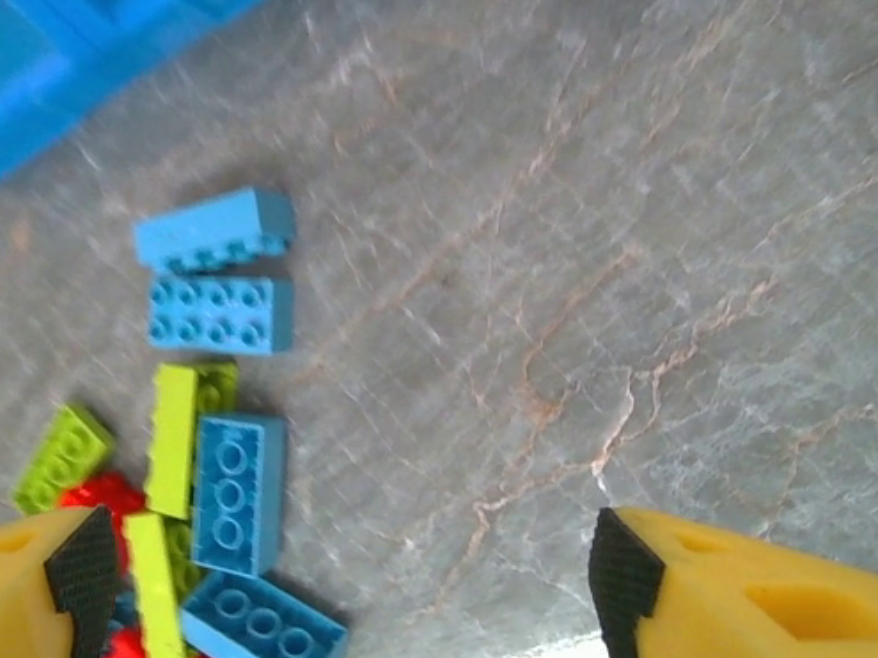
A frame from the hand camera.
Going to the small yellow-green studded brick at (77, 447) and then back again, does the gripper move rightward first, in the camera's view?
No
Switching this landscape shot to portrait by rotating it 90 degrees to the left, is the small yellow-green studded brick at (77, 447) above or below the light blue studded plastic brick at (213, 314)?
Below
Would you need to add to the light blue studded plastic brick at (213, 314)'s x-coordinate to reach the centre's x?
Yes
From the camera's view, which way would the light-blue studded plastic brick at (242, 621) have to be slid to move it away from the gripper, right or left?
Left
Would shifting the gripper to the right, as the camera sees it, shrink its sideways misalignment with the light-blue studded plastic brick at (242, 621)?
No
